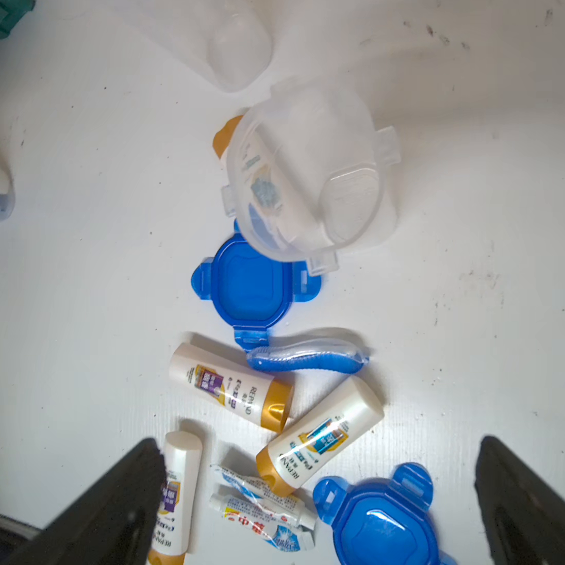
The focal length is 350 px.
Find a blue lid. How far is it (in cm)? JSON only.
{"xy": [385, 542], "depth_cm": 28.7}
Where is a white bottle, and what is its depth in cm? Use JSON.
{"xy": [182, 445], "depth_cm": 32.8}
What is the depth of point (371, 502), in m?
0.289
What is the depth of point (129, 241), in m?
0.367
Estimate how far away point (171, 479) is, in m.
0.326
